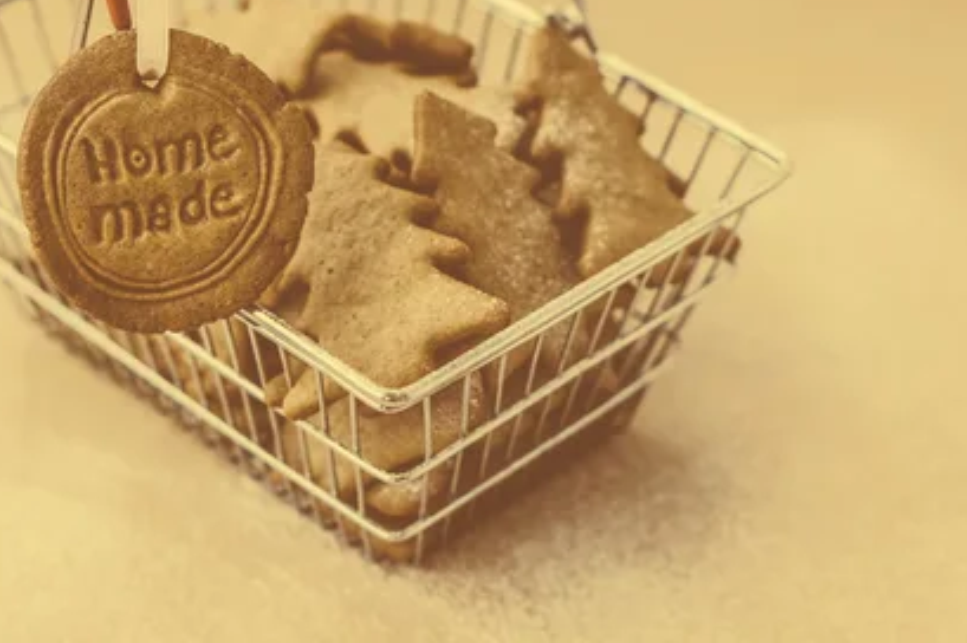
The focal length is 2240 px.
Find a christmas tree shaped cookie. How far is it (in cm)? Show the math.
Position in the image: (374, 280)
Endpoints: (334, 143), (407, 384)
Span in pixels = √((407 − 334)² + (384 − 143)²) = 252 px
Real span ≈ 5.3 cm
Depth = focal length × real span ÷ span in pixels = 2240 × 5.3 ÷ 252 = 47.1 cm
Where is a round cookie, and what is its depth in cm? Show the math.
Position in the image: (164, 183)
Endpoints: (17, 169), (306, 197)
Span in pixels = √((306 − 17)² + (197 − 169)²) = 290 px
Real span ≈ 5.8 cm
Depth = focal length × real span ÷ span in pixels = 2240 × 5.8 ÷ 290 = 44.8 cm
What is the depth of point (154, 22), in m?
0.434
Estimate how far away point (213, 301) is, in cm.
45.0
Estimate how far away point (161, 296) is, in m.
0.449
